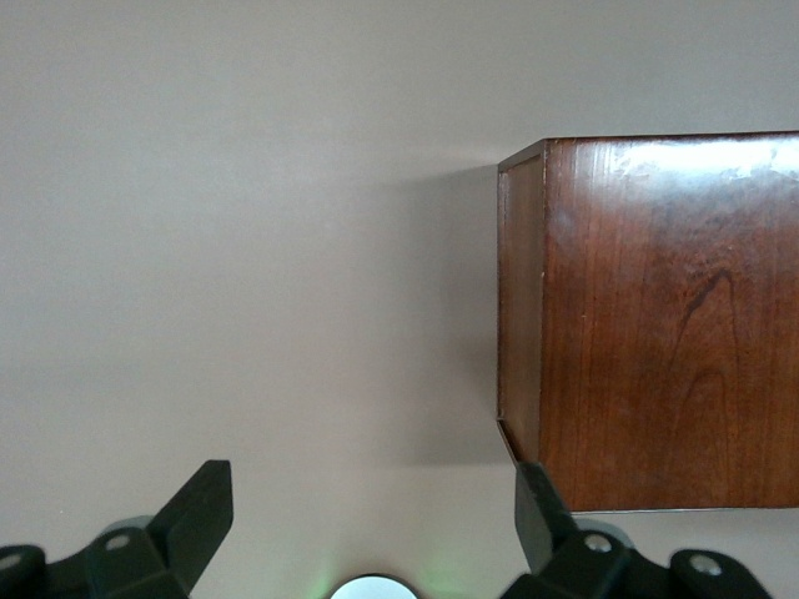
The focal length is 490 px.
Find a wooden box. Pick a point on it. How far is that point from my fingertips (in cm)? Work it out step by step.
Where the fingertips would meet: at (373, 487), depth ≈ 16.4 cm
Wooden box: at (651, 248), depth ≈ 41.2 cm
Forward = object depth - fingertip depth = 41.2 - 16.4 = 24.8 cm
Right of the fingertips ≈ 22.2 cm
Down from the fingertips ≈ -11.0 cm
Straight-line distance = √(forward² + right² + down²) = √(24.8² + 22.2² + (-11.0)²) = 35.1 cm
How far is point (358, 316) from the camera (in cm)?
63.7
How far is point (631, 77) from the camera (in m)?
0.58
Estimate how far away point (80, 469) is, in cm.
67.9
